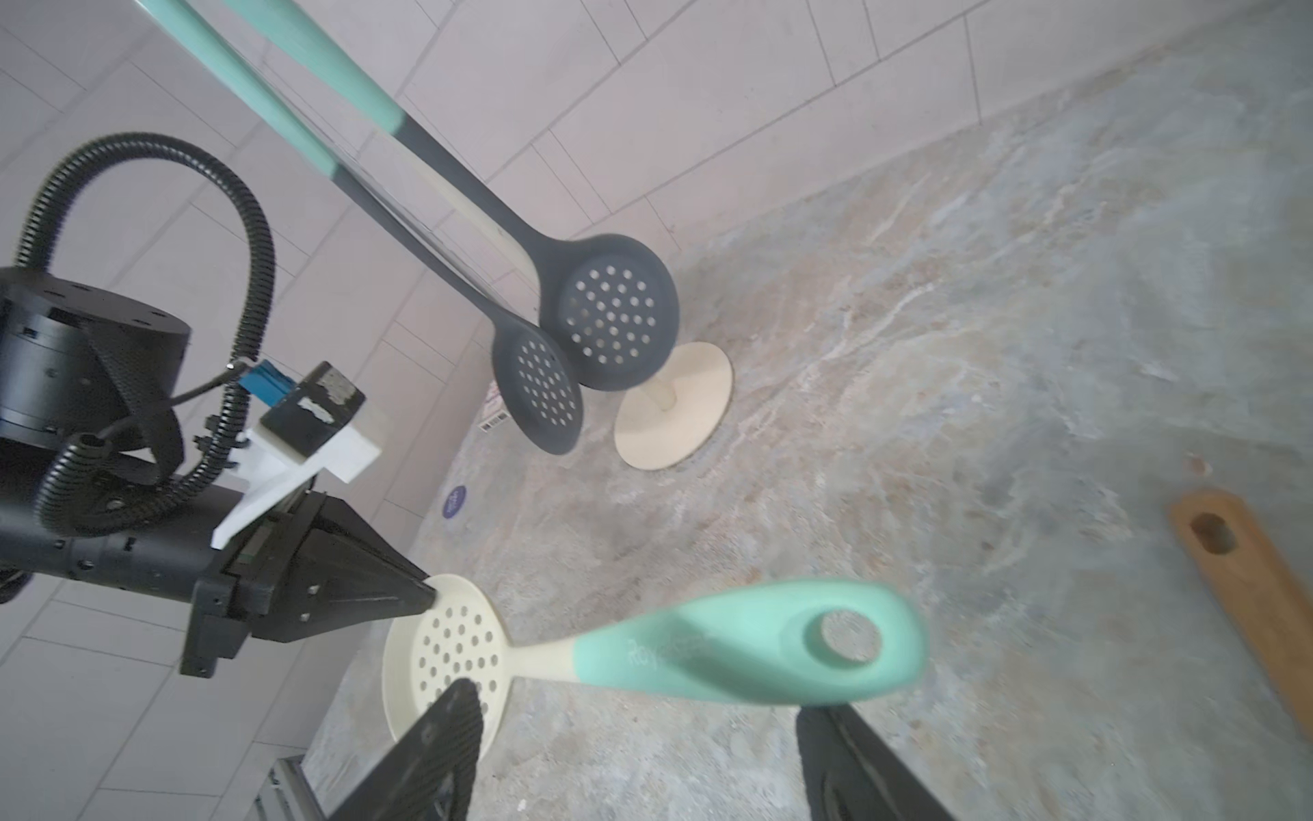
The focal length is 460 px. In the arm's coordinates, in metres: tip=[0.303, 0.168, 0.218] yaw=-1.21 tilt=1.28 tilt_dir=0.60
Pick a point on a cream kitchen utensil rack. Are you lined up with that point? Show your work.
Cream kitchen utensil rack: at (675, 414)
Going straight down, the gripper lands at: (912, 801)
Offset right in the image ≈ -0.111 m
Offset up in the image ≈ 0.293 m
Image right, in the arm's axes = (cos(yaw), sin(yaw)) = (cos(-1.21), sin(-1.21)) = (0.353, -0.936)
Image up, in the arm's axes = (-sin(yaw), cos(yaw)) = (0.936, 0.353)
Move = offset right · image right + offset up · image up = -0.111 · (0.353, -0.936) + 0.293 · (0.936, 0.353) = (0.235, 0.207) m
New position = tip + move = (0.303, 0.168) + (0.235, 0.207) = (0.538, 0.375) m
Distance to move = √(0.235² + 0.207²) = 0.313 m
Lined up (within 0.02 m)? 0.313 ≥ 0.02, so no
